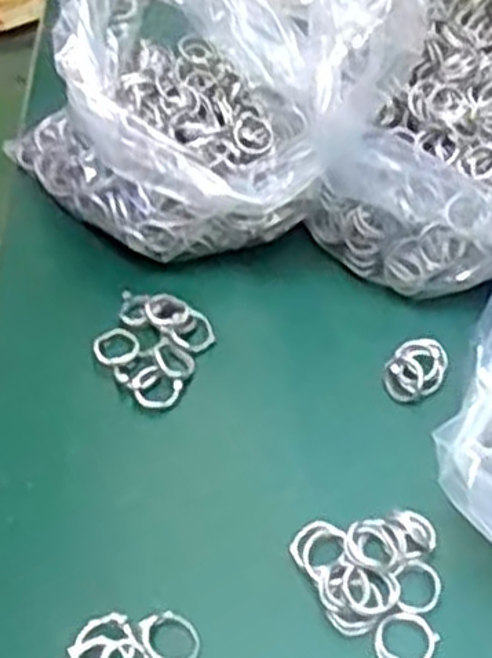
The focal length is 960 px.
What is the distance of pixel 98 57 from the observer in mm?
457

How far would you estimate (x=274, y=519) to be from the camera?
1.281 ft

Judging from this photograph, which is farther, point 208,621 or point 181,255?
point 181,255

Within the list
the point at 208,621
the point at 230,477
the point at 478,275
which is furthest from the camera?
the point at 478,275

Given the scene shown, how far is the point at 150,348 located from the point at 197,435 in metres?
0.05

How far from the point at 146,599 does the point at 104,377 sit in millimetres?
108

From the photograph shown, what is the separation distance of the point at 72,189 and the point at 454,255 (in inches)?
7.45

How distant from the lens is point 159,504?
1.288 feet

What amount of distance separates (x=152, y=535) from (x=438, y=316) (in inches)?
6.84

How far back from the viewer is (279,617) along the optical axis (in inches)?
14.40

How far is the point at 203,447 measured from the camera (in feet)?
1.35

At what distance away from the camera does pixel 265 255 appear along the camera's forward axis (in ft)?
1.60

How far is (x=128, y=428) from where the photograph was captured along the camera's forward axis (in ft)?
1.37

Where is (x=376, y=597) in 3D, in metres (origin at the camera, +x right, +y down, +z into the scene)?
(0.050, 0.102, 0.366)

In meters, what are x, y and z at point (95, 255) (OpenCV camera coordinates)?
(-0.075, -0.037, 0.482)

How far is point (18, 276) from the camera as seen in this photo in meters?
0.48

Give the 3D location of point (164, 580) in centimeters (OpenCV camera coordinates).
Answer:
(-3.1, 9.5, 37.1)

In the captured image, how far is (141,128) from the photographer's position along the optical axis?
1.447 feet

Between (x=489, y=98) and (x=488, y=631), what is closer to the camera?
(x=488, y=631)

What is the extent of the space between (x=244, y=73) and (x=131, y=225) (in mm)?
101

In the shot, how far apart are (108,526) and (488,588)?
15.1 centimetres

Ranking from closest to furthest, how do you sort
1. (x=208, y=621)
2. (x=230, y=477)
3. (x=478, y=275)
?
(x=208, y=621), (x=230, y=477), (x=478, y=275)
